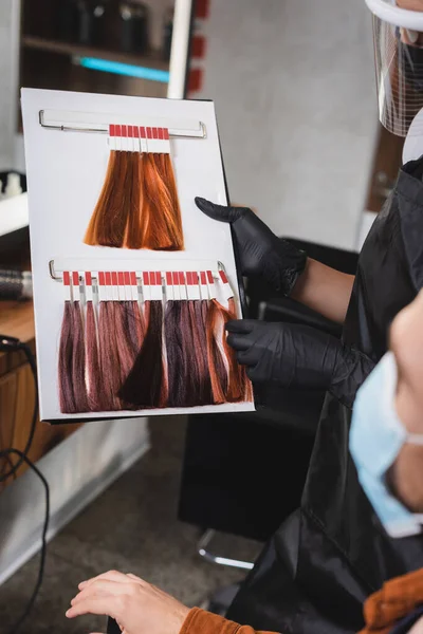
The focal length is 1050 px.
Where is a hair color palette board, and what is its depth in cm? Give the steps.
Position in the image: (130, 257)
Opposite edges: (108, 95), (149, 412)
Apparent span = √((149 - 108)² + (412 - 95)²) = 320 px
True span ≈ 38.9 cm
Distance = focal length · true span / apparent span = 1050 · 38.9 / 320 = 127.6 cm
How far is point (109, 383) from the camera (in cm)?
123.5
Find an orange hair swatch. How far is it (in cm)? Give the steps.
Position in the image: (138, 204)
Opposite edges: (131, 247), (145, 152)
Apparent span = √((145 - 131)² + (247 - 152)²) = 96 px
True span ≈ 12.0 cm
Distance = focal length · true span / apparent span = 1050 · 12.0 / 96 = 131.2 cm
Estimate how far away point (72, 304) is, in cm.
123.4
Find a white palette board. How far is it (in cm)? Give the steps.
Position in the image: (75, 203)
Opposite edges: (85, 418), (126, 98)
Apparent span = √((126 - 85)² + (418 - 98)²) = 323 px
True span ≈ 39.3 cm
Distance = focal length · true span / apparent span = 1050 · 39.3 / 323 = 127.8 cm
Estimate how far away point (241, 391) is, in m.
1.28
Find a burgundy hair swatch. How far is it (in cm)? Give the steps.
Position in the image: (66, 362)
Opposite edges: (66, 413), (67, 301)
Apparent span = √((67 - 66)² + (413 - 301)²) = 112 px
True span ≈ 13.0 cm
Distance = focal length · true span / apparent span = 1050 · 13.0 / 112 = 121.9 cm
